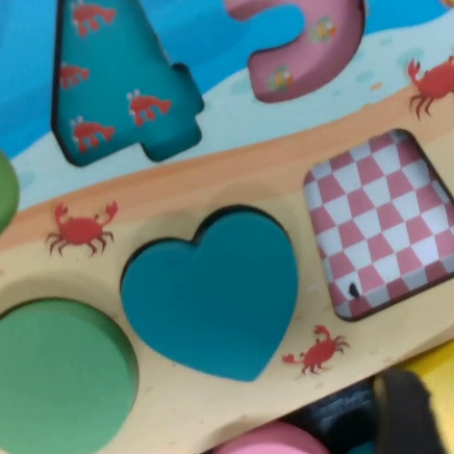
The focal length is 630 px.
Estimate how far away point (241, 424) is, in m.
0.138
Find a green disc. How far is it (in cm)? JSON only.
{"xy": [51, 380], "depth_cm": 13.0}
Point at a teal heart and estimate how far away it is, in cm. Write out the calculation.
Pixel: (215, 293)
Endpoints: (134, 257), (292, 315)
Apparent span = √((292 − 134)² + (315 − 257)²) = 168 px
Physical span ≈ 3.4 cm
Distance = focal length × physical span / apparent span = 630 × 3.4 / 168 = 12.8 cm
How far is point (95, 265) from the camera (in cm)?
13.2
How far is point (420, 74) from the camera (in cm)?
12.9
